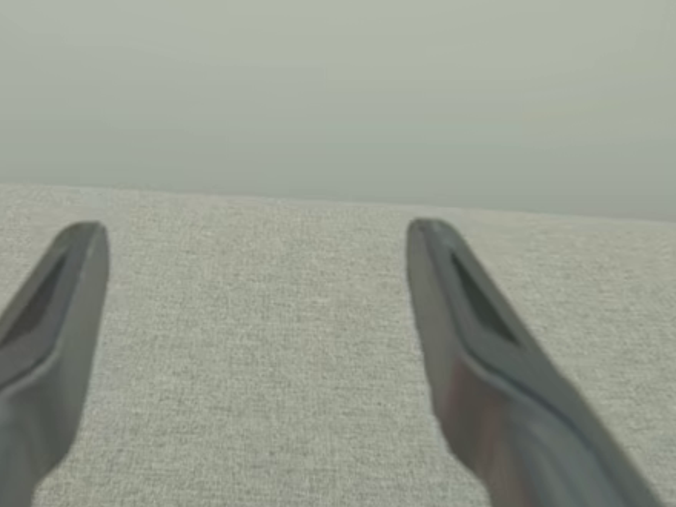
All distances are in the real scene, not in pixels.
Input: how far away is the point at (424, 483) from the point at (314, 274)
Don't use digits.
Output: five inches
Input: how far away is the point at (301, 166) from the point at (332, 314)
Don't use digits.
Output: fifteen inches
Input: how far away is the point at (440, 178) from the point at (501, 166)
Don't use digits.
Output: two inches
